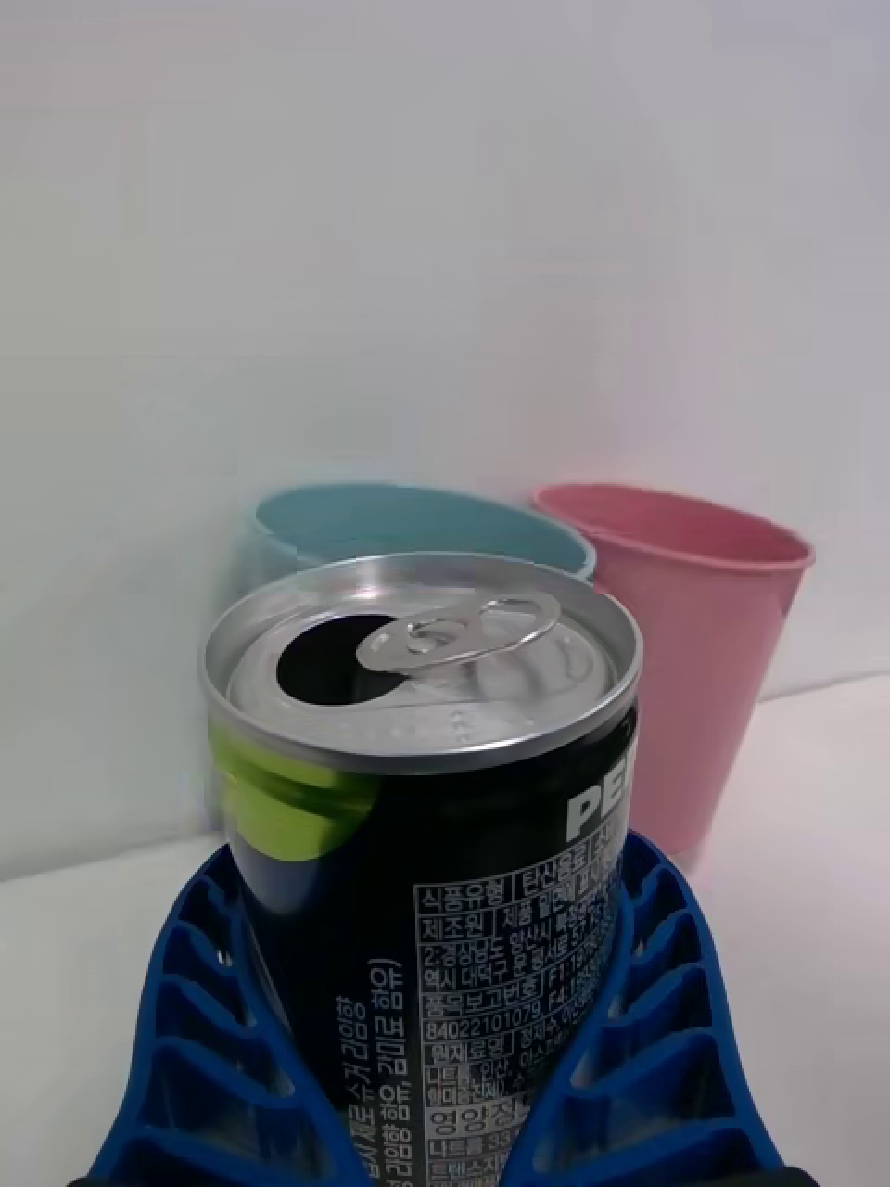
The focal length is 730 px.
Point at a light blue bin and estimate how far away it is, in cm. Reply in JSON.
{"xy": [453, 522], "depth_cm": 42.6}
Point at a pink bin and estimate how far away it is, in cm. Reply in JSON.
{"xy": [709, 603], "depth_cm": 37.9}
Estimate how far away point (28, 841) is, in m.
0.405
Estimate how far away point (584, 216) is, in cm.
42.5
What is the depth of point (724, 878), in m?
0.480
